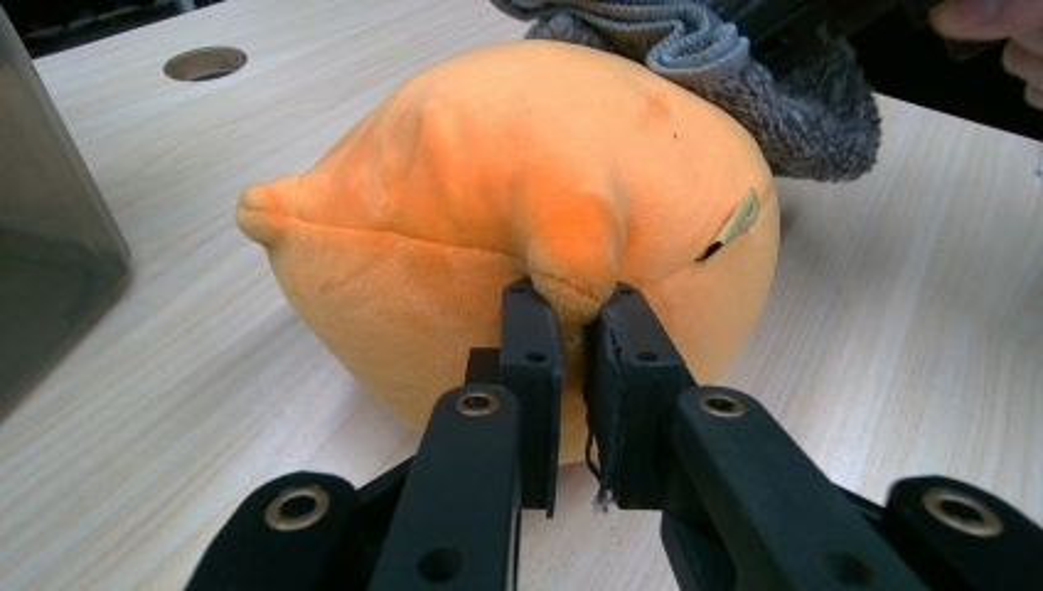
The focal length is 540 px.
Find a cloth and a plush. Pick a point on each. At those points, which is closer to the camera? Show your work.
Cloth: pixel (805, 109), depth ≈ 16.9 cm
Plush: pixel (542, 166), depth ≈ 9.7 cm
Compare the depths: 9.7 < 16.9
Closer to the camera: plush
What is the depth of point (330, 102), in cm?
31.2
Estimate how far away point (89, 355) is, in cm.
19.0
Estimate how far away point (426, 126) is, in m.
0.104
